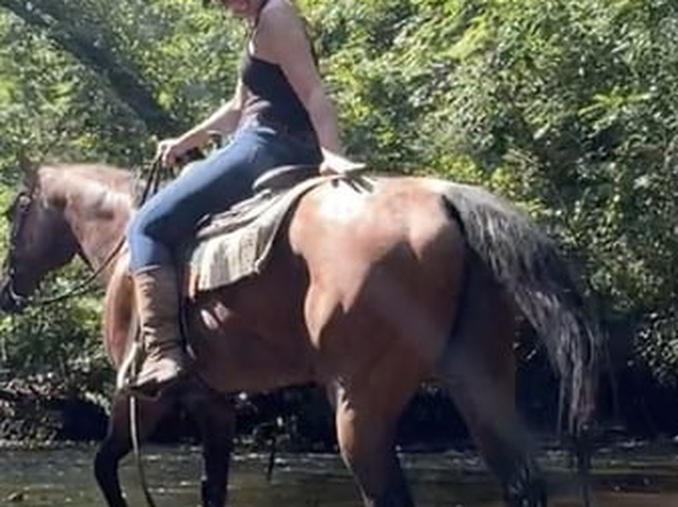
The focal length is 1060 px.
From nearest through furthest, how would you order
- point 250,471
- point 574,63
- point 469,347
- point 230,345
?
point 469,347 → point 230,345 → point 250,471 → point 574,63

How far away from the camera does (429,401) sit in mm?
10966

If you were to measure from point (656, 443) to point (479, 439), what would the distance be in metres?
7.82

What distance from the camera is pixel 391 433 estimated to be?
3.83 meters

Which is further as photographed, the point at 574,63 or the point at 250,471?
the point at 574,63

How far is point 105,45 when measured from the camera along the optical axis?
10972 millimetres

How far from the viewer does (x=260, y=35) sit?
4258 mm

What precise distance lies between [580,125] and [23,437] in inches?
259

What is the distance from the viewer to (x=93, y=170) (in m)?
5.59

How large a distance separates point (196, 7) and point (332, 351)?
7.85 metres

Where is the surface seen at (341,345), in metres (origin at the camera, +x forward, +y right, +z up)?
(3.86, 0.01, -0.34)

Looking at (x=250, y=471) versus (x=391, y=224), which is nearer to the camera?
(x=391, y=224)

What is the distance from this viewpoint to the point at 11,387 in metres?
10.3

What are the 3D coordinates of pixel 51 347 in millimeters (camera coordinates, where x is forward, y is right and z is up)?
(10181, -2809, -914)

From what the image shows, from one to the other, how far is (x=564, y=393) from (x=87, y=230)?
2944 mm

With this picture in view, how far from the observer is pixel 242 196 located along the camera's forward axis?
4487mm

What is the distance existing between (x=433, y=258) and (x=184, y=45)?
775 centimetres

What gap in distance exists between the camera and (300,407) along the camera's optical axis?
10.4 meters

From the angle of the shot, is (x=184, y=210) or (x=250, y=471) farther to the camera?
(x=250, y=471)

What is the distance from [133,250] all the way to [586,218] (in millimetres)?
7295

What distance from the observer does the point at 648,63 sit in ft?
35.7

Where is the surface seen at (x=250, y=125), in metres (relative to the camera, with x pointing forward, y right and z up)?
(4.44, -0.37, 0.53)

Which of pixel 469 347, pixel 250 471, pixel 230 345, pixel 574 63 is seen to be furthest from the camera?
pixel 574 63
